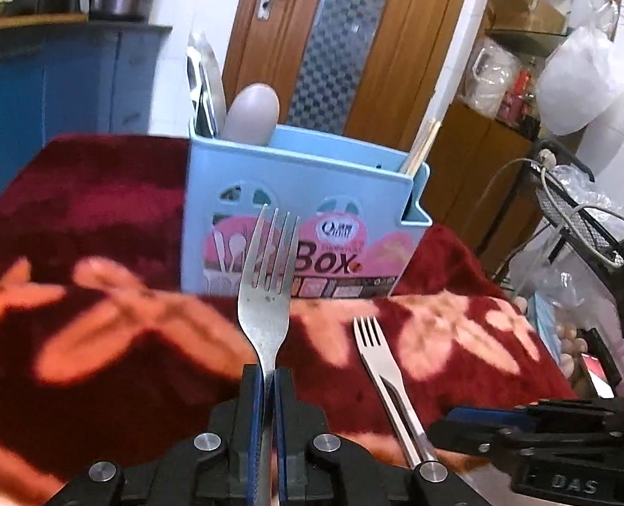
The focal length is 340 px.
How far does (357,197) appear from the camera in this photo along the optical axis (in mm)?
219

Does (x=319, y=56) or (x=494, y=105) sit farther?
(x=319, y=56)

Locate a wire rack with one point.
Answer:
(586, 219)

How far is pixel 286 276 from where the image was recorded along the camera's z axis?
146mm

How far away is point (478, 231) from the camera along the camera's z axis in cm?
93.5

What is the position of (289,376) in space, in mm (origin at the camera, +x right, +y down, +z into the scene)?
(-7, 42, 110)

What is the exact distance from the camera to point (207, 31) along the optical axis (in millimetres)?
1133

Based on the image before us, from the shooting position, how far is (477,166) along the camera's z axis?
998mm

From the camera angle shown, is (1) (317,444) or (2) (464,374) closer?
(1) (317,444)

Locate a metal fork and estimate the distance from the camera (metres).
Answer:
[267, 290], 0.137 metres

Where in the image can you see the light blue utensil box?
[305,224]

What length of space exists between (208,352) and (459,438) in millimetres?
153

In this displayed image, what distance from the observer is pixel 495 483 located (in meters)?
0.163

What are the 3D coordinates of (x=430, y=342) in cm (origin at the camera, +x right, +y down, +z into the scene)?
(9.9, 7.0, 26.0)

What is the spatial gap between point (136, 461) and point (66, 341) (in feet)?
0.280

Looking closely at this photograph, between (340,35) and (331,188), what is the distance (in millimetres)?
1308

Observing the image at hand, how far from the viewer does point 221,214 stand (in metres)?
0.201

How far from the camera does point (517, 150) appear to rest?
0.826 metres

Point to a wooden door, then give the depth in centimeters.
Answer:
(350, 15), 114.1 centimeters

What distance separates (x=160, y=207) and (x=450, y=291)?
32.0 centimetres

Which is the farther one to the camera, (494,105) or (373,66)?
(373,66)
